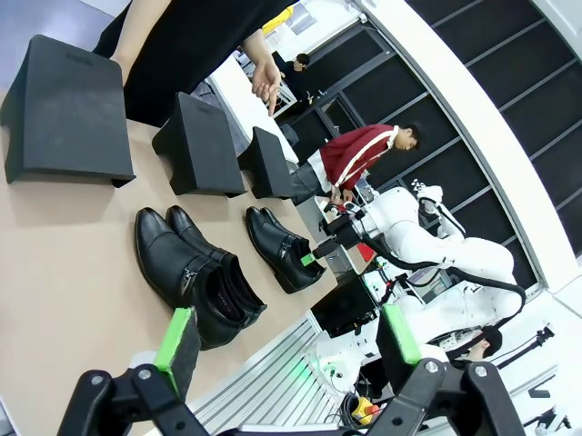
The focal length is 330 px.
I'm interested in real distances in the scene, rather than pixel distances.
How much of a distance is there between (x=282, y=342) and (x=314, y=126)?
170.18 inches

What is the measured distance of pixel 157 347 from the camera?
0.448 metres

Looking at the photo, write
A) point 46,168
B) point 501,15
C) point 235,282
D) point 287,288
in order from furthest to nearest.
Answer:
point 501,15 > point 287,288 > point 235,282 > point 46,168

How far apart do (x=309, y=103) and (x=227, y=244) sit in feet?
14.121

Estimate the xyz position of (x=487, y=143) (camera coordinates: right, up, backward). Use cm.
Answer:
(263.3, 106.8, -377.2)

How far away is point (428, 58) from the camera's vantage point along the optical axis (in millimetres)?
3937

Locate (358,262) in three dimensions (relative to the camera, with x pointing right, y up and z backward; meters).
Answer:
(0.458, -0.262, -2.173)

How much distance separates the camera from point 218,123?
0.838 metres

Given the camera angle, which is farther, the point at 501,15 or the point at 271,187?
the point at 501,15

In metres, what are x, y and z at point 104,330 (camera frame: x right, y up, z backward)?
(-0.255, -0.146, -0.385)

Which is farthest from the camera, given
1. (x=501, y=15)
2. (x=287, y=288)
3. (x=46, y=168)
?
(x=501, y=15)

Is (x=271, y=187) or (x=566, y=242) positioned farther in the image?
(x=566, y=242)

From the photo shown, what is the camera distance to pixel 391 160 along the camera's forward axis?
4546 millimetres

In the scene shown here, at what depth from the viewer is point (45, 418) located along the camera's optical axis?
0.241 meters

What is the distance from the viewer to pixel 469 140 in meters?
3.950

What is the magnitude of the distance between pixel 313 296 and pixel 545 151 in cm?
431.2

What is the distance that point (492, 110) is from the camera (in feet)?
12.091

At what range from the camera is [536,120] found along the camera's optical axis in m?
3.436

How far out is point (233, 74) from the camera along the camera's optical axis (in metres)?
1.672

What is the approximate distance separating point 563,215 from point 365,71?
355.8 centimetres

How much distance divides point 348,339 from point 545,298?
396.1 cm

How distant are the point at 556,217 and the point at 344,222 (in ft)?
14.053

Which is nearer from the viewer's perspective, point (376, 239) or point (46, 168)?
point (46, 168)
